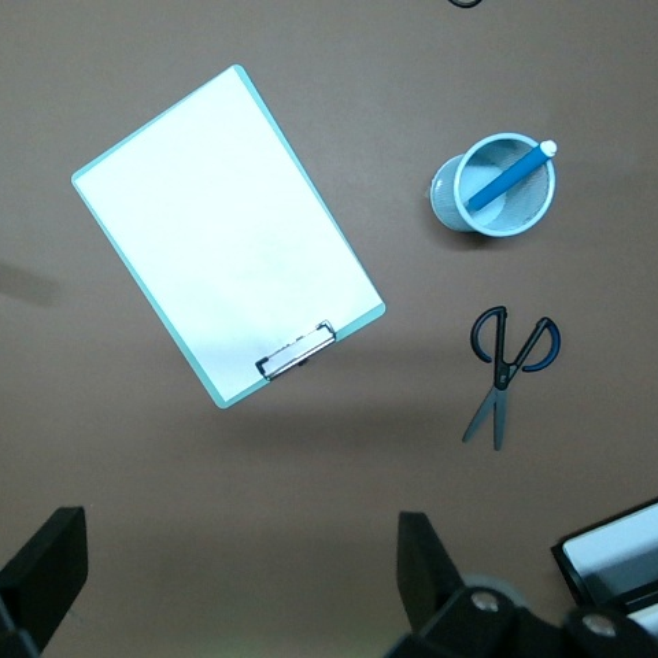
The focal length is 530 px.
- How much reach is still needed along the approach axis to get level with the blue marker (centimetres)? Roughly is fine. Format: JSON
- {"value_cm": 31}
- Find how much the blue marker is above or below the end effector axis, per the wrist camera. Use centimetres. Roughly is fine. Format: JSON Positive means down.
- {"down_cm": -17}
